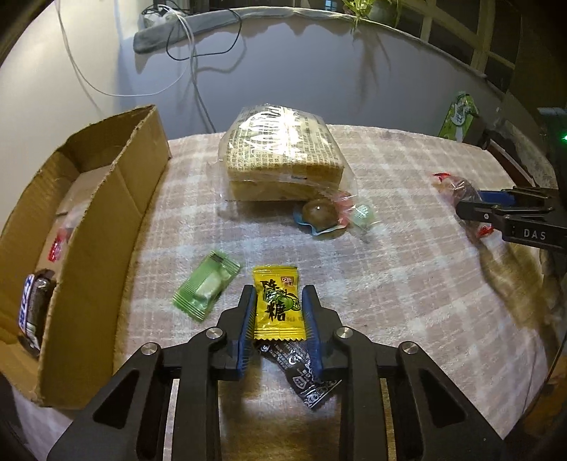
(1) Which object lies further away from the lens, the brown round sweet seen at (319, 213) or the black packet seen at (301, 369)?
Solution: the brown round sweet
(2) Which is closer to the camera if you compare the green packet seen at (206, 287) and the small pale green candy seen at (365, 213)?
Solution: the green packet
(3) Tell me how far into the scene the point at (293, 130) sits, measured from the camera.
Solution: 6.1 in
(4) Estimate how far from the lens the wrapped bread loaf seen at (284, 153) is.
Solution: 5.3 in
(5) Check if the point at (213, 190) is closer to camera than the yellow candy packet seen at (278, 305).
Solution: no
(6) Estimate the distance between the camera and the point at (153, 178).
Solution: 6.8 in
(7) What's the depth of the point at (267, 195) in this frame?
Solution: 5.8 in
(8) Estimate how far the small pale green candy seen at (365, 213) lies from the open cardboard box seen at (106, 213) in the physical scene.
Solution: 7.0 in
